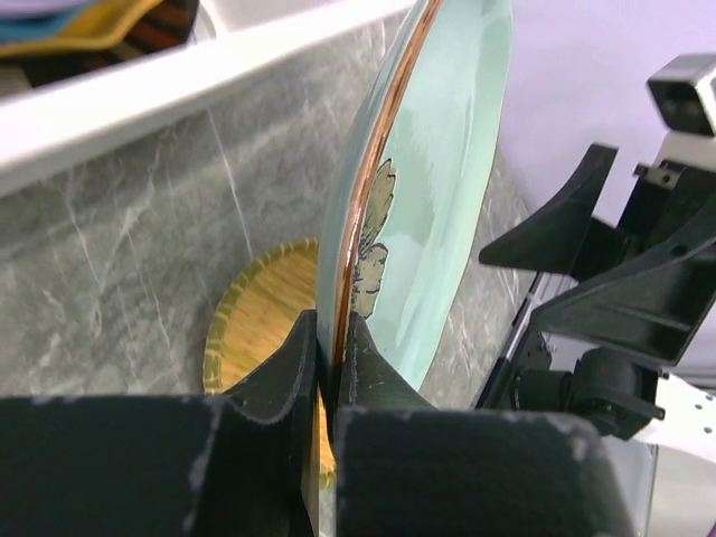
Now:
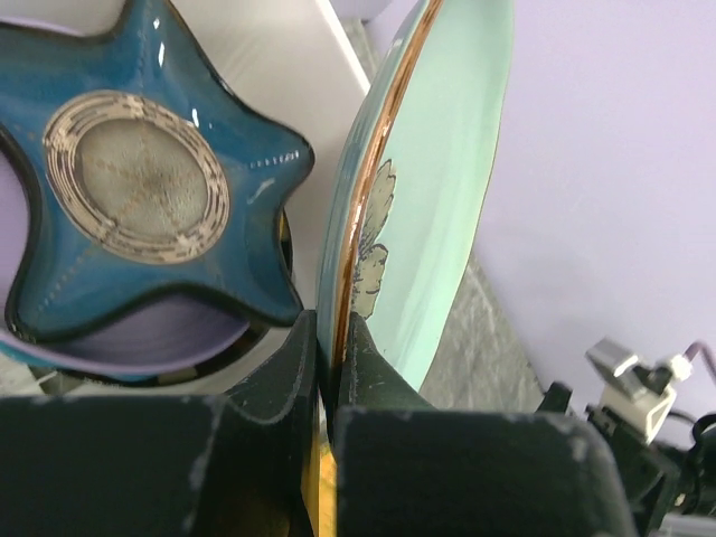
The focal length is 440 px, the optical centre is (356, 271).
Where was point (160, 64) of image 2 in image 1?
out of view
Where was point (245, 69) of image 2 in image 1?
out of view
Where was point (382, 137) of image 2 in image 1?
moved
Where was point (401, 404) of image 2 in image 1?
on the gripper
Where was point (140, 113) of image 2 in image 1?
out of view
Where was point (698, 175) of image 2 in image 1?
out of view
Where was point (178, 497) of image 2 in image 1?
on the gripper
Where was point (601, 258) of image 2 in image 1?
[619, 60]
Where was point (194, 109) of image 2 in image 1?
out of view
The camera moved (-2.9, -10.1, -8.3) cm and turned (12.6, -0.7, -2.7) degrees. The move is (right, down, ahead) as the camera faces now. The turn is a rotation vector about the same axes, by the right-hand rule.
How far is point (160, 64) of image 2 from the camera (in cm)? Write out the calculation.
Same point in image 1: out of view, so can't triangulate
Estimated depth ≈ 26.1 cm
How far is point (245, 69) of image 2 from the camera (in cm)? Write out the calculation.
Same point in image 1: out of view, so can't triangulate
Estimated depth ≈ 35.0 cm
